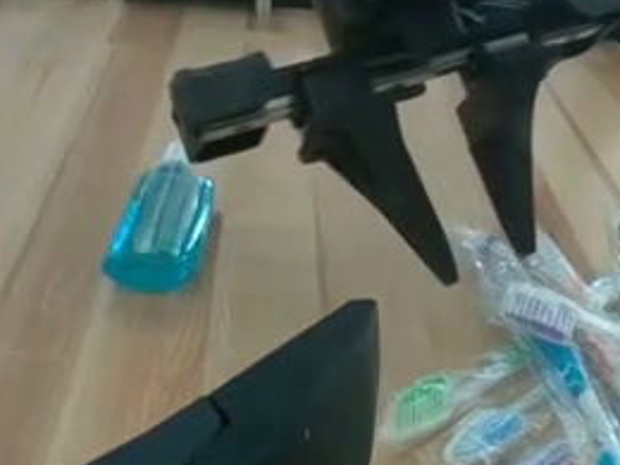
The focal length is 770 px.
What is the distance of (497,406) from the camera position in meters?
0.29

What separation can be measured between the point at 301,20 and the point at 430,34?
1.119ft

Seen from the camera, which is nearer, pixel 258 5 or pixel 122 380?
pixel 122 380

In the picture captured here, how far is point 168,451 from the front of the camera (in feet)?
0.22

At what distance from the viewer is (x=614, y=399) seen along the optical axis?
27.3 cm

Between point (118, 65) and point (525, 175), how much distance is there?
1.010 ft

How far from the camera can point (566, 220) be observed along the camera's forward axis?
1.301 feet

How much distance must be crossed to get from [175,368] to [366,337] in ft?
0.71

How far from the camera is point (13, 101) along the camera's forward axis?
459 millimetres

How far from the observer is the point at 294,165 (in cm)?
42.2

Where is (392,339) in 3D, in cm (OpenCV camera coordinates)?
(3.4, 4.3, 31.6)

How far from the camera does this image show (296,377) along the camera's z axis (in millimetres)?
81

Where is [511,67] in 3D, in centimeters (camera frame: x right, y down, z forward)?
(7.6, -6.2, 28.2)

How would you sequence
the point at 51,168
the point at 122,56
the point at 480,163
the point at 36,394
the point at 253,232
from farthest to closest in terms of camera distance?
1. the point at 122,56
2. the point at 51,168
3. the point at 253,232
4. the point at 480,163
5. the point at 36,394

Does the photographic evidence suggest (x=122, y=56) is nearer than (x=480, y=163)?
No

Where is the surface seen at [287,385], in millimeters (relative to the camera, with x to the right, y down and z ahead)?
(-2, 15, 79)

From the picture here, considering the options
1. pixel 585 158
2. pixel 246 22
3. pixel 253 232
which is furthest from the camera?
pixel 246 22

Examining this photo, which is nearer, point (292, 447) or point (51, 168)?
point (292, 447)

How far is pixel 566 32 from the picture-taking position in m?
0.29

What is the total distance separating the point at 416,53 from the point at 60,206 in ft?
0.61

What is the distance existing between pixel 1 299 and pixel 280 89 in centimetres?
14.2

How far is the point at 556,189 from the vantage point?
0.42 m

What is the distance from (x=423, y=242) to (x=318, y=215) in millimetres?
108
